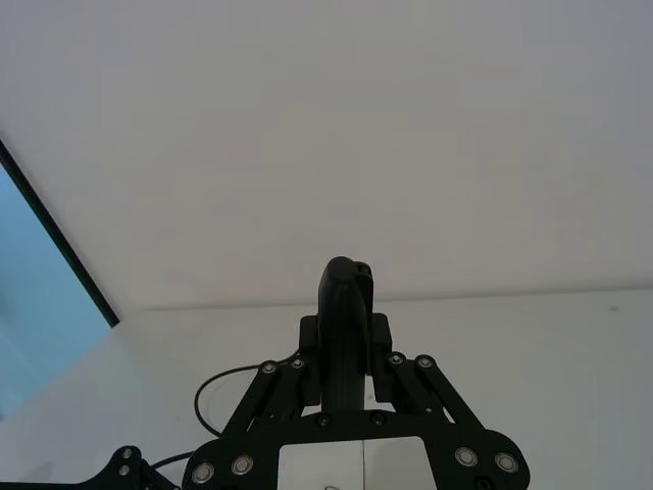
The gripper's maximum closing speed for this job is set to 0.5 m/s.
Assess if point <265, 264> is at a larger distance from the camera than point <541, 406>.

yes

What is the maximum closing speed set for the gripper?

The maximum closing speed is 0.5 m/s.

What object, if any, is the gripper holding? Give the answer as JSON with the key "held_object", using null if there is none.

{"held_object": null}

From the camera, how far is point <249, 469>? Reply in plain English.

Maybe 10 cm.

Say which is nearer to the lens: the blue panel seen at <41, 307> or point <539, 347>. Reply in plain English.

Should be point <539, 347>.

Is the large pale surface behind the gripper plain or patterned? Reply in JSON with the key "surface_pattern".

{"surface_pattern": "plain"}

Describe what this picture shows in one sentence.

A black robotic gripper with metal fasteners is seen in front of a plain pale surface, with a light blue area behind a dark edge on the left.

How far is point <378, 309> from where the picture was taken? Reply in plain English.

Close to 58 cm.

